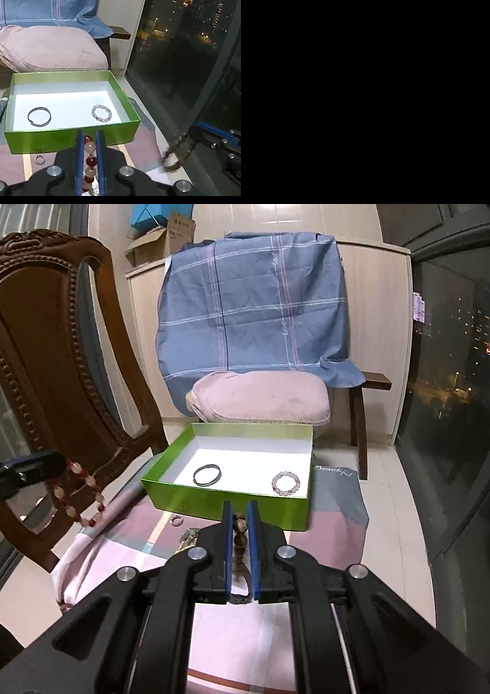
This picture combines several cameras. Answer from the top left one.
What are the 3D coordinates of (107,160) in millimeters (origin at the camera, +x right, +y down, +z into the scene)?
(-6, 32, 90)

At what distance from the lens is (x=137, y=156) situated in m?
0.403

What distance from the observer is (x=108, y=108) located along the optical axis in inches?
19.71

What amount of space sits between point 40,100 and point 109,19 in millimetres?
921

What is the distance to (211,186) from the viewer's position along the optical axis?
777 millimetres

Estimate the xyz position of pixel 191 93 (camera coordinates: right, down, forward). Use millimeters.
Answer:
(391, -21, 960)

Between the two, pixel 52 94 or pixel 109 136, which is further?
pixel 52 94

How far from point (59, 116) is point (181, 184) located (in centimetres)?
40.6

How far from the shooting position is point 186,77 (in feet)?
3.255

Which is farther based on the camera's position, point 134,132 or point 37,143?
point 134,132

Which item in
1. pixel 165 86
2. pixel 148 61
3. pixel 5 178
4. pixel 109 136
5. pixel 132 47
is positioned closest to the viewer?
pixel 5 178

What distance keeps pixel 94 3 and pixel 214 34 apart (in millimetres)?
726

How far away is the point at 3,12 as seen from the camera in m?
0.776

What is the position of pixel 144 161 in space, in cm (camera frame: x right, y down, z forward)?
(5.8, 14.0, 39.6)

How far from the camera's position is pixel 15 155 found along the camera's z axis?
318 millimetres

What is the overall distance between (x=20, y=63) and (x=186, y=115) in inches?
33.77

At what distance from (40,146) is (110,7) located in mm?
1072

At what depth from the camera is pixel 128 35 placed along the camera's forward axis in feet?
3.543

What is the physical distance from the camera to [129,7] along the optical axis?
3.899ft

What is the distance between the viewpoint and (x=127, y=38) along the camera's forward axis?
3.587 ft

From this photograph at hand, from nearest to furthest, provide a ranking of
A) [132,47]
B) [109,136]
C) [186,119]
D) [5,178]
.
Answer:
1. [5,178]
2. [109,136]
3. [186,119]
4. [132,47]

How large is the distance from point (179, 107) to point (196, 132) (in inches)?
34.79
